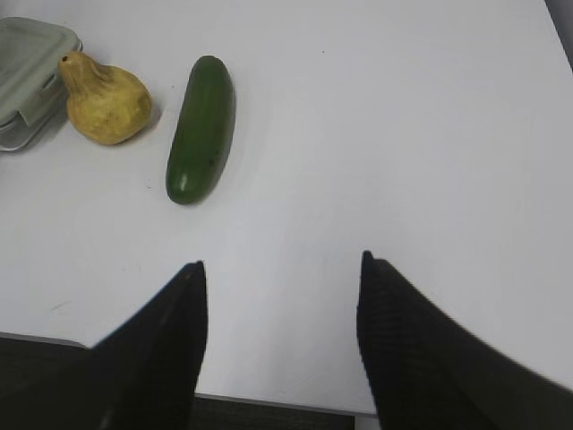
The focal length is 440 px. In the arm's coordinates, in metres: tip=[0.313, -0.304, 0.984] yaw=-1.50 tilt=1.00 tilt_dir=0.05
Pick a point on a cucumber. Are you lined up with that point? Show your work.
Cucumber: at (203, 133)
Where the gripper would land if lowered straight down: (268, 408)
Offset right in the picture: about -0.062 m
Offset up in the picture: about 0.221 m
Picture right, in the arm's axes = (cos(yaw), sin(yaw)) = (cos(-1.50), sin(-1.50)) = (0.071, -0.997)
Picture up, in the arm's axes = (-sin(yaw), cos(yaw)) = (0.997, 0.071)
Move = offset right * picture right + offset up * picture up = -0.062 * (0.071, -0.997) + 0.221 * (0.997, 0.071) = (0.216, 0.078) m
Target = tip + move = (0.313, -0.304) + (0.216, 0.078) = (0.529, -0.226) m
Distance to move = sqrt(0.216^2 + 0.078^2) = 0.230 m
Lined up (within 0.02 m)? 0.230 >= 0.02, so no
